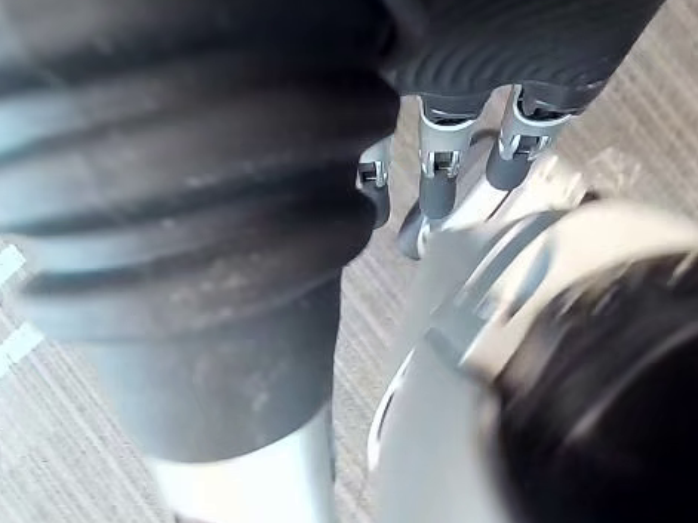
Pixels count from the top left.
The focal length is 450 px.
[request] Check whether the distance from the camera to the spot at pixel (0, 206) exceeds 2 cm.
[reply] Yep.
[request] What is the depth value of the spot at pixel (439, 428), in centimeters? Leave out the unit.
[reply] 7.7
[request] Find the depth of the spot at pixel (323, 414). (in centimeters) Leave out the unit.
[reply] 7.2
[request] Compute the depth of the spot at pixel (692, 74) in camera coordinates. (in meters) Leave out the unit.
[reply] 0.460
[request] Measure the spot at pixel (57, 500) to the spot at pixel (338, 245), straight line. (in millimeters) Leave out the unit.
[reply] 805
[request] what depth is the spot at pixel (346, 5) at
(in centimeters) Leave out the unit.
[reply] 5.5
